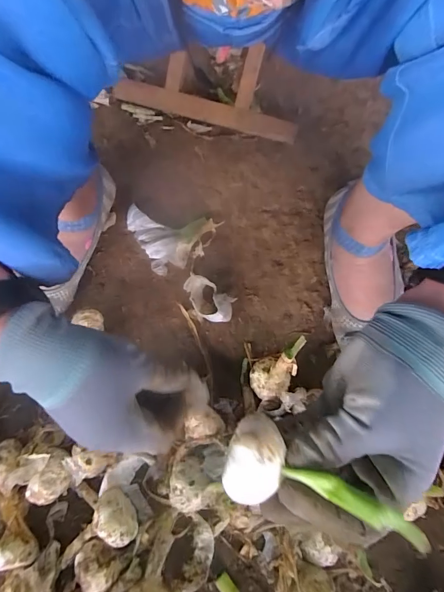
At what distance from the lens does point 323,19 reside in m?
0.230

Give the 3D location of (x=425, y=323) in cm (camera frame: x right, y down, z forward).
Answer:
(11.8, 1.6, 20.9)

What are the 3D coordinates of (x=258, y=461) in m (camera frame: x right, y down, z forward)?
(0.020, 0.089, 0.194)

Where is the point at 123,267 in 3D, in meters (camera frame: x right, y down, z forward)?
(-0.134, -0.038, 0.490)

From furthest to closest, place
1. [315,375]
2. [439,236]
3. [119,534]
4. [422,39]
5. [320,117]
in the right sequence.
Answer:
[320,117] → [315,375] → [119,534] → [439,236] → [422,39]

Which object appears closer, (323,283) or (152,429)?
(152,429)

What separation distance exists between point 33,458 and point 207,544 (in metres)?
0.204

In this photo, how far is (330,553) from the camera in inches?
14.09

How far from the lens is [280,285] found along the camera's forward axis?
465mm

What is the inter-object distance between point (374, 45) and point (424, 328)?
16.9 cm

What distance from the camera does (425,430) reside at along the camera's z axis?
19.4 centimetres

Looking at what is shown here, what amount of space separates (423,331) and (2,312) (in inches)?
9.69

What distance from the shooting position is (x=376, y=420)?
0.630ft

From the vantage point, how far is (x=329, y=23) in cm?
23.2

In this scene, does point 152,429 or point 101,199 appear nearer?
point 152,429

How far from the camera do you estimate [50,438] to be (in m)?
0.400

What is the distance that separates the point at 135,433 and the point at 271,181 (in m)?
0.417

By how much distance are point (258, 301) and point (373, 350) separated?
0.845ft

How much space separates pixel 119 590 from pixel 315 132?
62.9 cm

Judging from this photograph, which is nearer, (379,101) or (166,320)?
(166,320)

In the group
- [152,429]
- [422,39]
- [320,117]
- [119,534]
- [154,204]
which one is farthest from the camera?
[320,117]

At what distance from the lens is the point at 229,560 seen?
382mm

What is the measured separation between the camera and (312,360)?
0.459m
